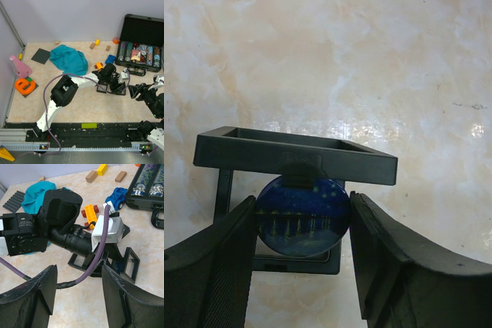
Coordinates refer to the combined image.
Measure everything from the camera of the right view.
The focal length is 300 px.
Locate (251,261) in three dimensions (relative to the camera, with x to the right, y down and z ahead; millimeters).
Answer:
(-30, 39, 118)

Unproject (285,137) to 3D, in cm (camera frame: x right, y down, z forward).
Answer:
(-2.4, -1.5, 16.9)

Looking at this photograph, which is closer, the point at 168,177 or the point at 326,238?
the point at 326,238

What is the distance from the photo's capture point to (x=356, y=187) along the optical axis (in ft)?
0.61

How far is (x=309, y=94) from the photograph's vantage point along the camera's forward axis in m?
0.19

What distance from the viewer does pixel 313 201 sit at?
0.13 metres

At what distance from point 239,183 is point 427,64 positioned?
0.14 meters

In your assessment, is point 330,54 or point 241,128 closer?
point 241,128

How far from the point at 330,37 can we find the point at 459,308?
7.01 inches

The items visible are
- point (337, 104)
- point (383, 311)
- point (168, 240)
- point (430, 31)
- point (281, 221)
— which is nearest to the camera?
point (383, 311)

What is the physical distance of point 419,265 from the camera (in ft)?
0.21

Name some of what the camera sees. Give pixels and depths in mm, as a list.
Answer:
- brooch (303,217): 130 mm

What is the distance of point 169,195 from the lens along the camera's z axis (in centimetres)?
16.0

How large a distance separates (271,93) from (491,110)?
14.9cm

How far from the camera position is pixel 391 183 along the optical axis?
11.1 cm

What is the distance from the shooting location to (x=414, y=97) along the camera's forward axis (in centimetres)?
20.2

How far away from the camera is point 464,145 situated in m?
0.21

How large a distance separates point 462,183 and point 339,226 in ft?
0.35
